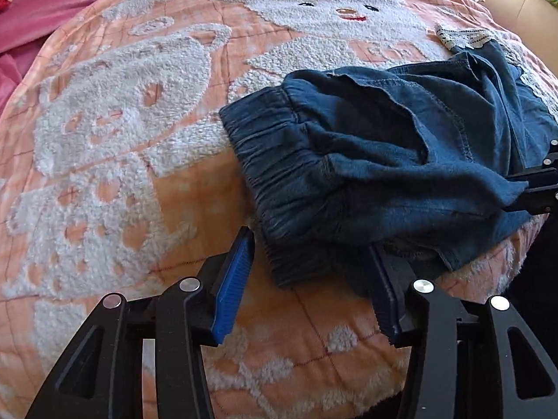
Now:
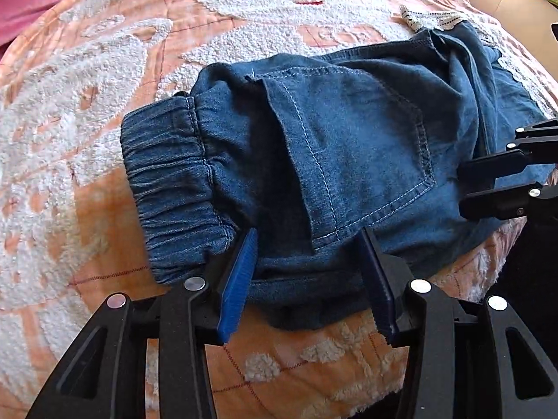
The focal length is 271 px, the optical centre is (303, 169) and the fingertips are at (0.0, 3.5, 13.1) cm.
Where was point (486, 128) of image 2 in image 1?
[517, 139]
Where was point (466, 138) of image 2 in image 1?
[501, 145]
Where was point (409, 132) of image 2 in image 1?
[454, 137]
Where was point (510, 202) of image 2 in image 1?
[541, 202]
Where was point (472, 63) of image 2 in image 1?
[499, 82]
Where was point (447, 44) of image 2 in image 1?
[479, 65]
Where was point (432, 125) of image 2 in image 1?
[472, 133]
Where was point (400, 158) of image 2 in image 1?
[451, 157]
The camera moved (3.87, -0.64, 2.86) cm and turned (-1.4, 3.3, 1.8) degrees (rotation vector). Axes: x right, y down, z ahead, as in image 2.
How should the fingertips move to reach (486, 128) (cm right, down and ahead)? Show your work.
In image 1: (517, 139)
Lens distortion: too large to triangulate
Depth ≈ 18.6 cm
Right of the camera ≈ 15.3 cm
Down from the camera ≈ -3.4 cm
Offset = (right, down, depth) - fingertips = (15.3, -3.4, 18.6) - (0.0, 3.5, 13.1) = (15.3, -6.9, 5.5) cm
Between the fingers? no
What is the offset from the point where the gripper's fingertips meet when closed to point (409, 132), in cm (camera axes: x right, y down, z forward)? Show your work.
In image 1: (454, 137)
Lens distortion: too large to triangulate
Depth ≈ 16.9 cm
Right of the camera ≈ 7.0 cm
Down from the camera ≈ -2.4 cm
Offset = (right, down, depth) - fingertips = (7.0, -2.4, 16.9) - (0.0, 3.5, 13.1) = (7.0, -5.9, 3.8) cm
Between the fingers? no
